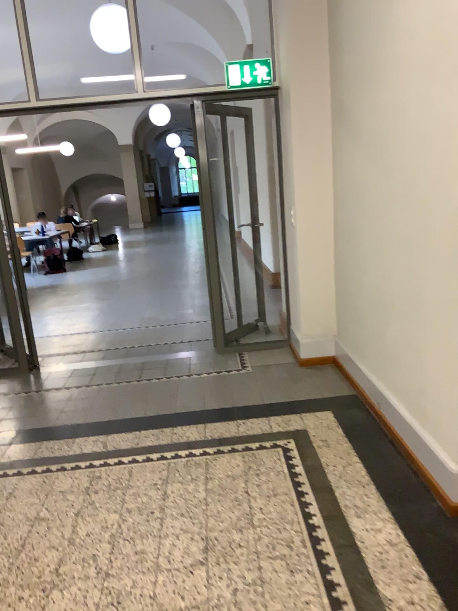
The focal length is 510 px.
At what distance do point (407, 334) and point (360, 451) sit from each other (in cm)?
68

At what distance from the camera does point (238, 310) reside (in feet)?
15.9

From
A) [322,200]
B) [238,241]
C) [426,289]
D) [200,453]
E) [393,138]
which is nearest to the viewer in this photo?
[426,289]

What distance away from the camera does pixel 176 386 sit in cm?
380

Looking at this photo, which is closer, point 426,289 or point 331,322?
point 426,289

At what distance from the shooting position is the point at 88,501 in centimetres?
247

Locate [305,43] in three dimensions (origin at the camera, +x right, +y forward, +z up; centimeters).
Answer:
(55, 359, 181)

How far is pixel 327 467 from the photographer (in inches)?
102

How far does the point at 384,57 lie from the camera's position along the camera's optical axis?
252 centimetres

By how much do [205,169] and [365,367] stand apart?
204 centimetres

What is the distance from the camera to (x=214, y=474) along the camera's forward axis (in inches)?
103

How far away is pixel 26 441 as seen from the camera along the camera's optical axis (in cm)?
312

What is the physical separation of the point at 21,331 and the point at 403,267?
10.8ft

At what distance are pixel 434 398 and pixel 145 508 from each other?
1.43 m

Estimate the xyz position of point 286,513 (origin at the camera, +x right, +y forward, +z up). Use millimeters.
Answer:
(261, 2266, -957)

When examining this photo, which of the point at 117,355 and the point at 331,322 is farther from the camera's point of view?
the point at 117,355

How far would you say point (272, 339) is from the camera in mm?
4602

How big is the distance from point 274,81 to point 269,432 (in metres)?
2.72

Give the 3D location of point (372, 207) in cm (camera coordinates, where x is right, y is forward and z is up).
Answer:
(83, 291, 52)

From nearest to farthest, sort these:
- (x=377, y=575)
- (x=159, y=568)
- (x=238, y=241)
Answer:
(x=377, y=575) < (x=159, y=568) < (x=238, y=241)

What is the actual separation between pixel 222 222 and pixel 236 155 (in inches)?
22.0

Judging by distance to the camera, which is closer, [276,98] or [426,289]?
[426,289]

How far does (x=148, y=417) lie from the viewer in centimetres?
331
